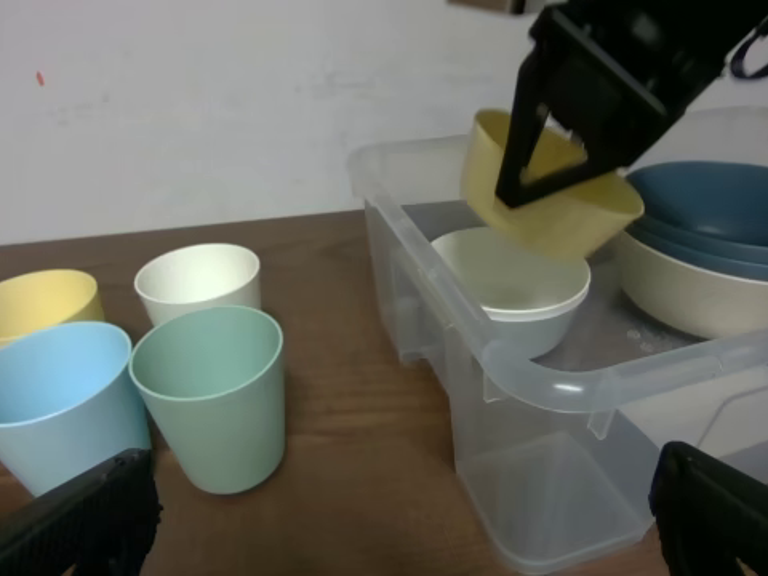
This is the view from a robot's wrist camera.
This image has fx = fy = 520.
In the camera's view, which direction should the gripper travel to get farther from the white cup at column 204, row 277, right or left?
right

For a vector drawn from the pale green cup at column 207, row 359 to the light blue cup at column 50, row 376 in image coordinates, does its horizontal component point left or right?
left

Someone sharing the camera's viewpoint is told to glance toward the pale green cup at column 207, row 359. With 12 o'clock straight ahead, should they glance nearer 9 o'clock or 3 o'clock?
9 o'clock

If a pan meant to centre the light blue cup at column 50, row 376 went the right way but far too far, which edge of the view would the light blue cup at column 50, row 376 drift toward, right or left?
right

